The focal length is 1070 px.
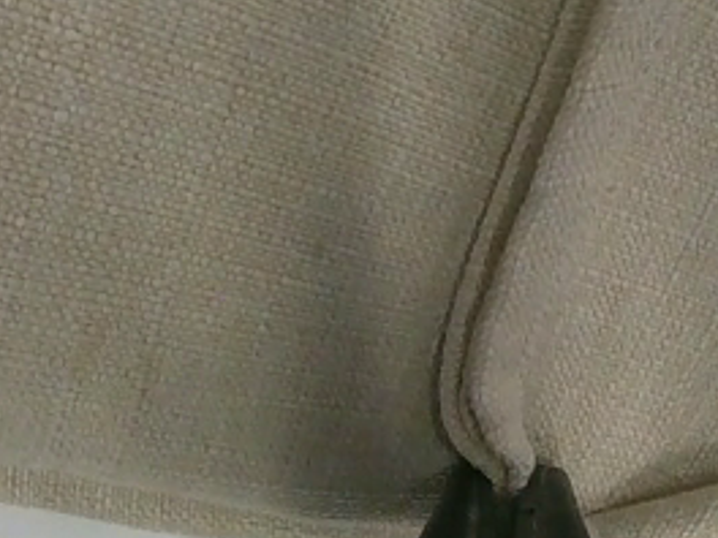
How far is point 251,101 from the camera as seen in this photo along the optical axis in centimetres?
11.9

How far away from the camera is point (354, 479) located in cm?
13.9

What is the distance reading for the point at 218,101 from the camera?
11.9 centimetres

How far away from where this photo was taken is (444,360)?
0.13 meters

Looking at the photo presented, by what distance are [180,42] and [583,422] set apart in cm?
6.6

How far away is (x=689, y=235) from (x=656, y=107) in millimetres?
16

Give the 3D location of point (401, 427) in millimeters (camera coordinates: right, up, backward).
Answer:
(5, -20, -136)

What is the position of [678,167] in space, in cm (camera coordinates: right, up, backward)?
(3.6, 1.2, -11.9)

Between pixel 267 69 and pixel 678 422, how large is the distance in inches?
2.65

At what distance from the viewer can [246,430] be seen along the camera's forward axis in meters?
0.14

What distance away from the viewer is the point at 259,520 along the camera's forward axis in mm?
144

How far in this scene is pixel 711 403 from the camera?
133mm

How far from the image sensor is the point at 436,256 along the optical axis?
0.13m

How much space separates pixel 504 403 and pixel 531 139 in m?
0.03

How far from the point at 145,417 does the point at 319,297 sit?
0.03m

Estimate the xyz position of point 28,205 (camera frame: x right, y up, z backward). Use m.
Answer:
(-0.034, 0.007, -0.122)

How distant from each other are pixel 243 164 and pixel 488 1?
0.03m

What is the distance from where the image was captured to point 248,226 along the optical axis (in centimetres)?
12.4
